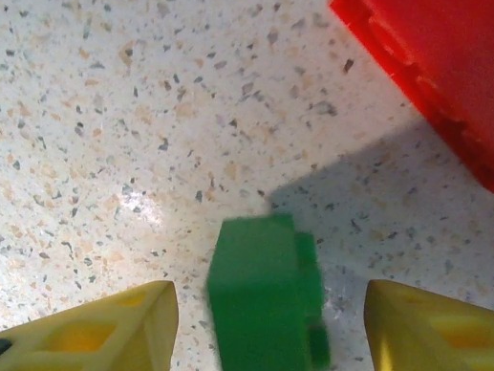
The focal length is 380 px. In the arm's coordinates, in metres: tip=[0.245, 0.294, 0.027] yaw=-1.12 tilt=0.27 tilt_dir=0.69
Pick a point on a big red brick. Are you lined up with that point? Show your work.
Big red brick: at (474, 71)
Where the gripper would land: (270, 299)
Gap right in the picture ≈ 0.036 m
Gap up in the picture ≈ 0.054 m
Picture right, in the arm's axes = (cos(yaw), sin(yaw)) = (cos(-1.12), sin(-1.12)) = (0.436, -0.900)
Picture up, in the arm's axes = (-sin(yaw), cos(yaw)) = (0.900, 0.436)
Move = gap right * picture right + gap up * picture up = 0.036 * (0.436, -0.900) + 0.054 * (0.900, 0.436) = (0.064, -0.009) m
Goal = tip + move = (0.245, 0.294) + (0.064, -0.009) = (0.309, 0.285) m
Distance to move = sqrt(0.064^2 + (-0.009)^2) = 0.065 m
Lined up (within 0.02 m)? 0.065 >= 0.02, so no
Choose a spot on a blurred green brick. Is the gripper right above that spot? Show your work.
Blurred green brick: at (262, 319)
Where the gripper would land: (270, 299)
Gap right in the picture ≈ -0.001 m
Gap up in the picture ≈ 0.010 m, ignoring height (the point only appears below the landing spot because of the viewpoint)
Picture right, in the arm's axes = (cos(yaw), sin(yaw)) = (cos(-1.12), sin(-1.12)) = (0.436, -0.900)
Picture up, in the arm's axes = (-sin(yaw), cos(yaw)) = (0.900, 0.436)
Move = gap right * picture right + gap up * picture up = -0.001 * (0.436, -0.900) + 0.010 * (0.900, 0.436) = (0.009, 0.005) m
Goal = tip + move = (0.245, 0.294) + (0.009, 0.005) = (0.254, 0.299) m
Distance to move = sqrt(0.009^2 + 0.005^2) = 0.010 m
Lined up (within 0.02 m)? 0.010 < 0.02, so yes
